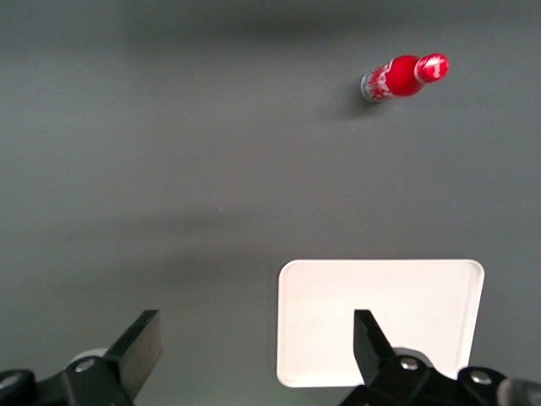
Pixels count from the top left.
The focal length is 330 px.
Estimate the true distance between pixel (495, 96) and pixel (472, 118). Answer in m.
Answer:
approx. 0.050 meters
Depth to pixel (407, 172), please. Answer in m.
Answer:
approx. 0.552 meters
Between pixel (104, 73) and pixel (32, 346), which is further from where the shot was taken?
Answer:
pixel (32, 346)
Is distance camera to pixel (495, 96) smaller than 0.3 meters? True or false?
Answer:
false
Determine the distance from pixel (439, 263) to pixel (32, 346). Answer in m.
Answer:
approx. 0.750 meters
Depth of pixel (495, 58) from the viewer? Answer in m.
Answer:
approx. 0.521 meters
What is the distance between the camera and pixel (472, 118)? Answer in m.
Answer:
approx. 0.540 meters
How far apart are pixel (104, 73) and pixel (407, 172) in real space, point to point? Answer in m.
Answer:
approx. 0.509 meters
